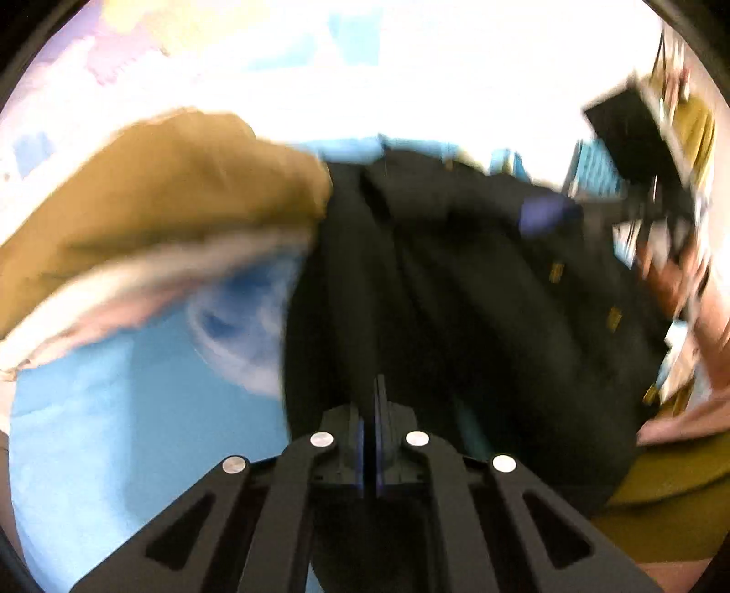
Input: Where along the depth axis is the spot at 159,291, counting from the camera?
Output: I'd say 0.182 metres.
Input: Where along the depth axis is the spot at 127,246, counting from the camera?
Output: I'd say 0.140 metres.
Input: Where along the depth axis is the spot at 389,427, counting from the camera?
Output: I'd say 0.084 metres.
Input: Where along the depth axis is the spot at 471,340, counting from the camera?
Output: I'd say 0.181 metres.
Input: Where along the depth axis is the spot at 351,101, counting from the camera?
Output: I'd say 0.386 metres.
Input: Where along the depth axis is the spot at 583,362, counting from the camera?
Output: I'd say 0.177 metres.
